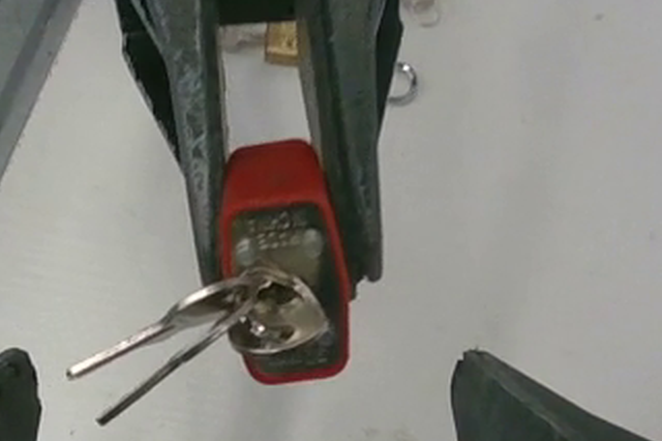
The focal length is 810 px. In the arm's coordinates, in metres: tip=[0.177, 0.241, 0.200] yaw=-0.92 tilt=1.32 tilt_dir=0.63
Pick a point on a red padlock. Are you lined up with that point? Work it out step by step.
Red padlock: pixel (278, 216)
Going straight down, the gripper lands at: (247, 370)
Error right in the image ≈ 0.002 m
Error up in the image ≈ 0.013 m
Image right, in the arm's axes = (cos(yaw), sin(yaw)) = (cos(-0.92), sin(-0.92)) = (0.606, -0.796)
Image up, in the arm's axes = (-sin(yaw), cos(yaw)) = (0.796, 0.606)
Move = error right · image right + error up · image up = 0.002 · (0.606, -0.796) + 0.013 · (0.796, 0.606) = (0.012, 0.006) m
Goal = tip + move = (0.177, 0.241) + (0.012, 0.006) = (0.189, 0.247) m
Distance to move = √(0.012² + 0.006²) = 0.013 m
Lined up (within 0.02 m)? 0.013 < 0.02, so yes
